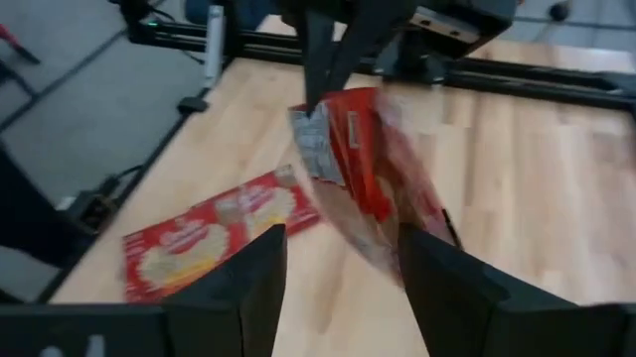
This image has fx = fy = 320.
What's the distance between the gripper's fingertips and the popcorn bag at [372, 183]?
24 millimetres

